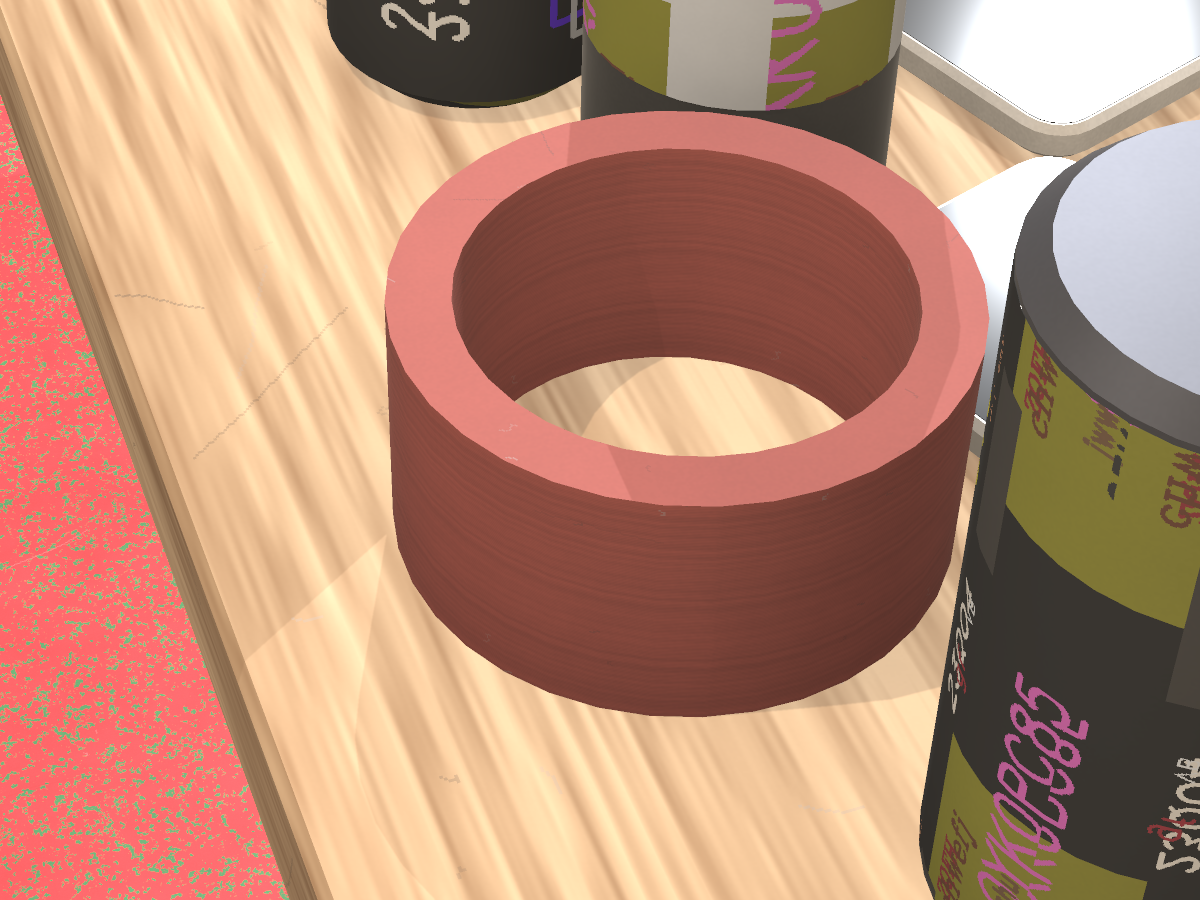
### the depth at point <1140, 894>?
15 inches.

### Taking point <1180, 610> as the closer one, how much farther is point <745, 156>?
5 inches.

### How far into the scene is point <1018, 376>, counting from the camera?
13 inches.

### Give the depth of point <790, 617> relative to the camera.
17 inches.

